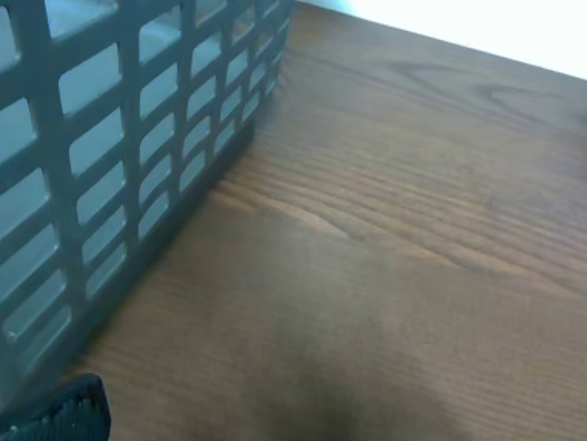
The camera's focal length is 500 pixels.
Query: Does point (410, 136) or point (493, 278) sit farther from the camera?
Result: point (410, 136)
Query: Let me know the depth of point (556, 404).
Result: 24.2 centimeters
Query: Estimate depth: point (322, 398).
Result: 23.4 centimeters
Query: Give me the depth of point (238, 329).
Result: 25.6 centimeters
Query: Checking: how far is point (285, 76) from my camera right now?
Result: 44.2 centimeters
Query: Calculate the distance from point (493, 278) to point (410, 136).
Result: 14.7 centimeters
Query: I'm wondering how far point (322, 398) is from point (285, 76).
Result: 29.6 centimeters
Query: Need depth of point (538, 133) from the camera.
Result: 42.8 centimeters
